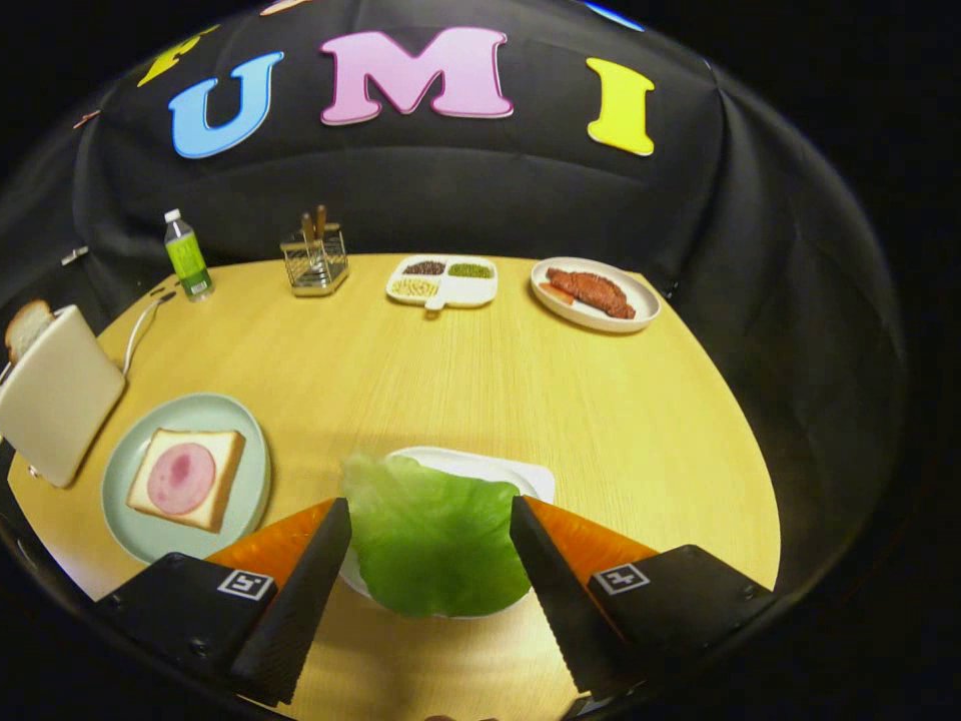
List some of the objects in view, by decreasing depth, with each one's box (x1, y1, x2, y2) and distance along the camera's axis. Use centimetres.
- metal wire basket: [280, 223, 348, 296]; 46.2 cm
- white plate: [385, 254, 499, 310]; 44.6 cm
- green plastic bottle: [164, 209, 213, 301]; 42.5 cm
- cooked meat: [547, 268, 636, 319]; 42.1 cm
- white plate: [530, 256, 662, 332]; 40.4 cm
- bread slice: [127, 429, 245, 533]; 23.7 cm
- white plate: [340, 447, 556, 602]; 22.8 cm
- pink ham slice: [147, 443, 216, 515]; 20.5 cm

